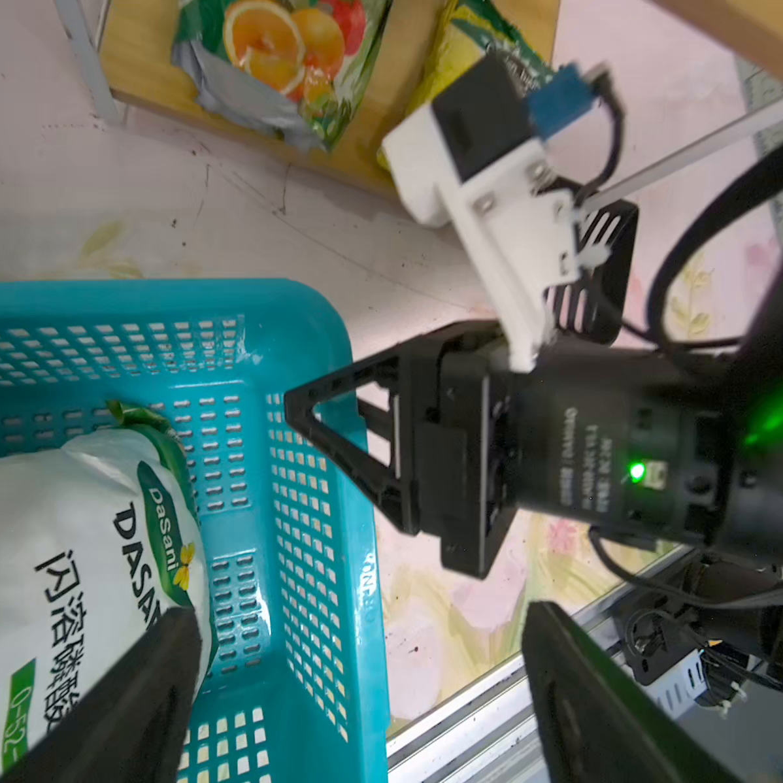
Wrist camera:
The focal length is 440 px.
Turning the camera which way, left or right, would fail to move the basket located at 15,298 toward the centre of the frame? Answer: Right
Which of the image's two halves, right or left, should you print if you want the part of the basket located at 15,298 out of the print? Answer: Right
